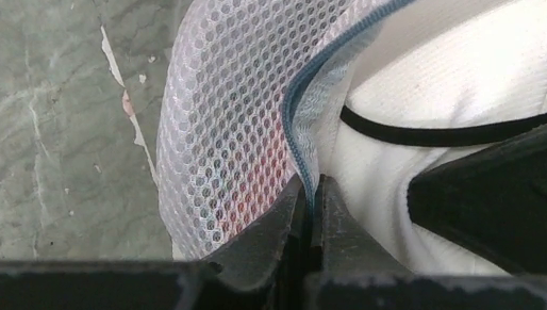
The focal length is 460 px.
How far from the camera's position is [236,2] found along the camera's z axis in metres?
0.14

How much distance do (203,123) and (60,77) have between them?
75 mm

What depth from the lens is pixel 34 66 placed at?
0.19 metres

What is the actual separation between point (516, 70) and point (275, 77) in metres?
0.07

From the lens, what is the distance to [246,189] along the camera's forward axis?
0.498ft

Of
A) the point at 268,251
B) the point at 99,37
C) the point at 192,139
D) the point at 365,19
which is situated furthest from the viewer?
the point at 99,37

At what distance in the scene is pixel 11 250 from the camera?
18.6cm

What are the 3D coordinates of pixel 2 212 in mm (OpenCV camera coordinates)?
(-99, 21, 185)

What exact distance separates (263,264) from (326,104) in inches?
2.80

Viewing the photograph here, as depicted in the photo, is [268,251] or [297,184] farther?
[297,184]

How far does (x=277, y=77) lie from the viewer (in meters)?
0.15

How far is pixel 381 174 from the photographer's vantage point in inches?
5.46

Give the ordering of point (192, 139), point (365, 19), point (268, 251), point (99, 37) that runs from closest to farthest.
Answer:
point (268, 251) < point (365, 19) < point (192, 139) < point (99, 37)

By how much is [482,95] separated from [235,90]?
7.6 centimetres

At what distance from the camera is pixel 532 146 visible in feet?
0.32

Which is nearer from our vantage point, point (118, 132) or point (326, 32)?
point (326, 32)

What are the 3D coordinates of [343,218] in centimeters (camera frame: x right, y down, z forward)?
(1.6, 1.4, 10.1)

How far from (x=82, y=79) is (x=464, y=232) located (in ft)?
0.50

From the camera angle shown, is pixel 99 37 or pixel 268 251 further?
pixel 99 37

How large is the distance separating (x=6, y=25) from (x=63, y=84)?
0.03 meters

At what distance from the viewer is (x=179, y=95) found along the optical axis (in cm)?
14.9

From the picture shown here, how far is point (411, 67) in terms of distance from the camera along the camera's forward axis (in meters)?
0.14

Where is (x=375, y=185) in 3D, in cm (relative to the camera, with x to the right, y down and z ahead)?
(3.1, 0.9, 13.9)
